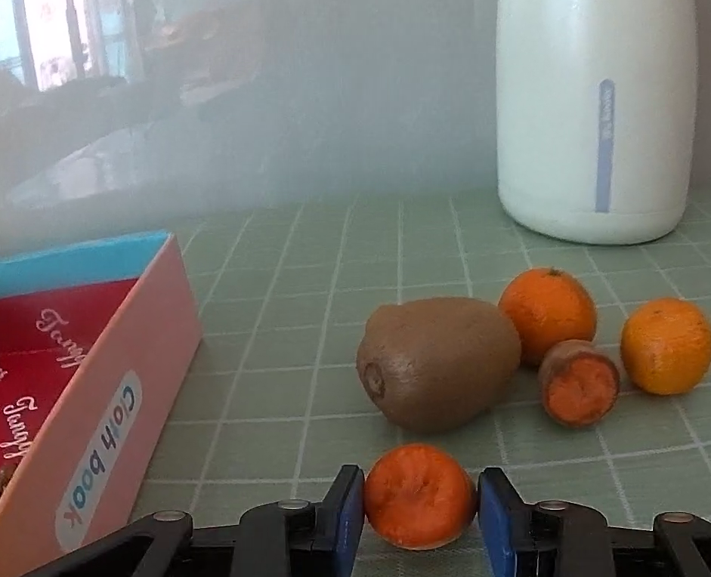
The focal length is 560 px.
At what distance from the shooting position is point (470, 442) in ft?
0.648

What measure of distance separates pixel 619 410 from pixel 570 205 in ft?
0.504

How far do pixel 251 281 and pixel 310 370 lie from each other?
4.13 inches

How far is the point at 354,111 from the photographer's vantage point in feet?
1.427

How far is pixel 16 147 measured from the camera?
1.540ft

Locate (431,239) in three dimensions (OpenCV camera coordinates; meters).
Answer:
(0.048, -0.031, 0.358)

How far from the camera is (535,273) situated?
22.8cm

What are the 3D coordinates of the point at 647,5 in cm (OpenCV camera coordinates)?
(15.4, -16.3, 25.5)

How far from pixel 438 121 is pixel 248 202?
17.2cm

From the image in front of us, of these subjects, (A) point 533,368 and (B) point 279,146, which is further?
(B) point 279,146

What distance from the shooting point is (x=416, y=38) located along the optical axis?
0.403 m

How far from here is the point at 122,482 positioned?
18.3 cm

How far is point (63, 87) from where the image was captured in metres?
0.442

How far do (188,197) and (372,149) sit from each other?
0.543 ft

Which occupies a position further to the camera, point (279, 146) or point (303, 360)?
point (279, 146)

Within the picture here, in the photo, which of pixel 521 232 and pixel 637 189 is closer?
pixel 637 189

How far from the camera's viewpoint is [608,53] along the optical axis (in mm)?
269

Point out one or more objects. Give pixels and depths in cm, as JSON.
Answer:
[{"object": "brown kiwi", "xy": [437, 372], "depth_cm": 18.6}]
